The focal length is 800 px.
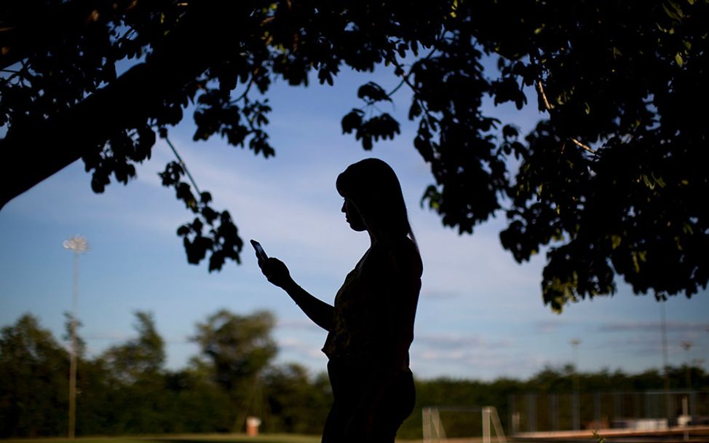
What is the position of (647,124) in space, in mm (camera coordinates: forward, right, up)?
(9844, 3615, 1190)

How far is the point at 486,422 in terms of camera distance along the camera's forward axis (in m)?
42.4

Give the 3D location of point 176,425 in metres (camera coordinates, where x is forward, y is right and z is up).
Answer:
(45.34, -10.12, -11.61)

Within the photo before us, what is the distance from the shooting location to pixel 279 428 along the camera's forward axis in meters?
49.9

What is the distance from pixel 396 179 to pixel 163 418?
44.3 meters

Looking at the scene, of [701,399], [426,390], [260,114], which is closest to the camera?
[260,114]

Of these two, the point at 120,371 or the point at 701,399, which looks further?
the point at 120,371

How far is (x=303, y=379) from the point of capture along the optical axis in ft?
166

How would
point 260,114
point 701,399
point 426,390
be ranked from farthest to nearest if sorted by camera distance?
point 426,390, point 701,399, point 260,114

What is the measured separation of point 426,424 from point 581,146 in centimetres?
3622

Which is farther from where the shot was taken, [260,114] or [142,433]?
[142,433]

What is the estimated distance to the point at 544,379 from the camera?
154 ft

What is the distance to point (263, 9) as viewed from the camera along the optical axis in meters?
10.9

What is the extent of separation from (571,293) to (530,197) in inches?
87.1

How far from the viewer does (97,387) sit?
43000 mm

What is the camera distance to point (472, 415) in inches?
1784

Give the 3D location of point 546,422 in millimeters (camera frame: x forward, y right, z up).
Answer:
(41781, 10046, -10542)

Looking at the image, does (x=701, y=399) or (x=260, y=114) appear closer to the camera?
(x=260, y=114)

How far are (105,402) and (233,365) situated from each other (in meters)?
16.0

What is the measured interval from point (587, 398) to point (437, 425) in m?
10.8

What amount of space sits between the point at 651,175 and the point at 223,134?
6.48 m

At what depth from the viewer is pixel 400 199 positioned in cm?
317

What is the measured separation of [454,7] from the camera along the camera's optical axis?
29.8 feet
